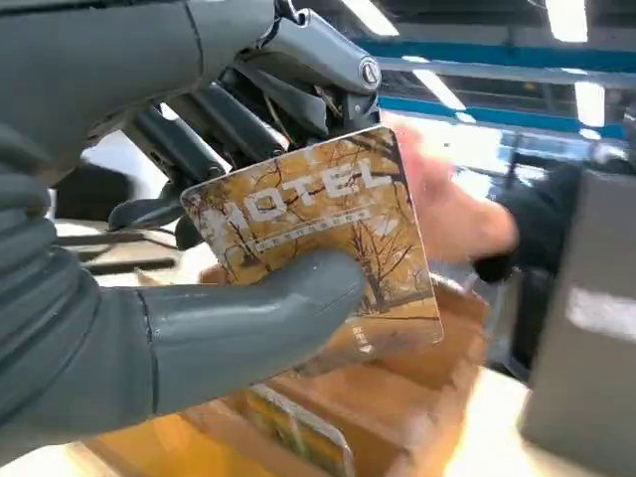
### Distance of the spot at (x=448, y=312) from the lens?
Around 28.2 centimeters

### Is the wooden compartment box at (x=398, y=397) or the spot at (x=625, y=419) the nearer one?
The wooden compartment box at (x=398, y=397)

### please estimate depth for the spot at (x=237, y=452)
Around 20.6 centimeters

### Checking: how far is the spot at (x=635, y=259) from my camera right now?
Around 29.7 centimeters

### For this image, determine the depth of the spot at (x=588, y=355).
Around 32.8 centimeters

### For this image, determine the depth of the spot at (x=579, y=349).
Around 33.1 centimeters

